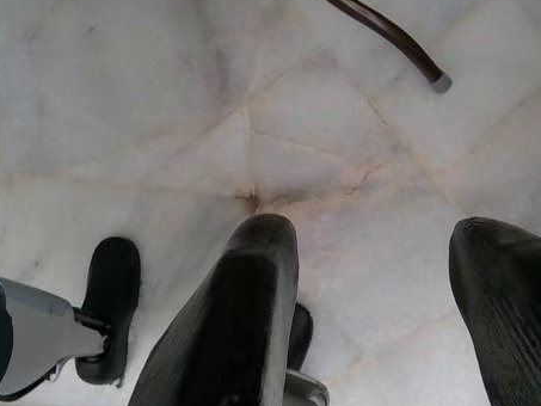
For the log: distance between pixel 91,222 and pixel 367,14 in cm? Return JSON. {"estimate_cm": 47}
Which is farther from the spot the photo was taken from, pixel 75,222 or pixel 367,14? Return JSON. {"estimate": "pixel 75,222"}
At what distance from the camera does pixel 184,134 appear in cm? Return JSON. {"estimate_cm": 70}
